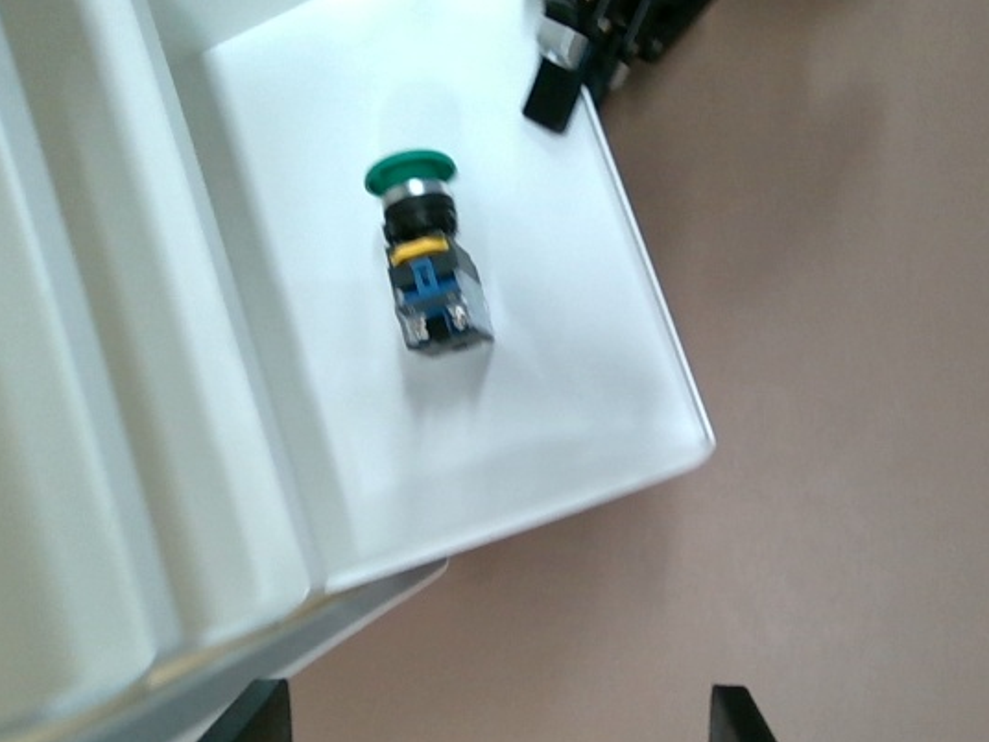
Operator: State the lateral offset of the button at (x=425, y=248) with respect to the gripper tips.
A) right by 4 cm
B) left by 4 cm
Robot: B) left by 4 cm
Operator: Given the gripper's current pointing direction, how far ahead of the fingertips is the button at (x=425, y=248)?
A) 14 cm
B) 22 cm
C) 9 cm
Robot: A) 14 cm
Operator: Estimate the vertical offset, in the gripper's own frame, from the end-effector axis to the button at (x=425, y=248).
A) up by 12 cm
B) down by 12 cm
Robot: A) up by 12 cm
